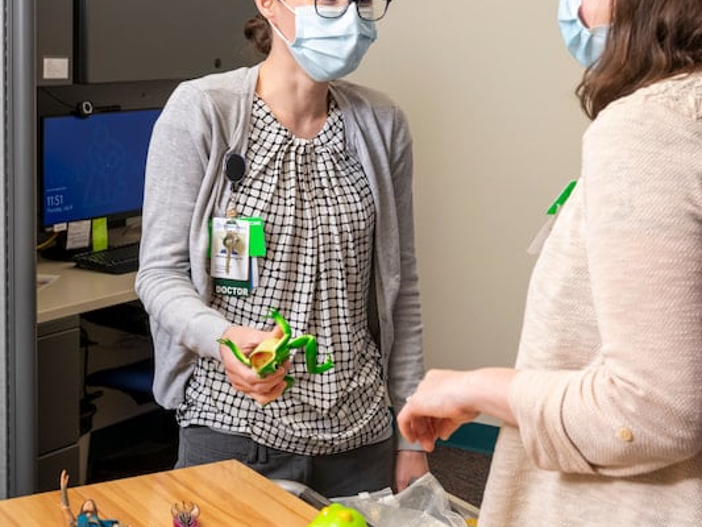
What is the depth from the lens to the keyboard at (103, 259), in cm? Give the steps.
Edge pixels: (74, 266), (139, 255)
Real size across the view ≈ 17.7 cm
Size in pixels = √((139 - 74)² + (266 - 255)²) = 66 px
Focal length ≈ 1230 px
Depth = focal length · real size / size in pixels = 1230 · 17.7 / 66 = 329.9 cm
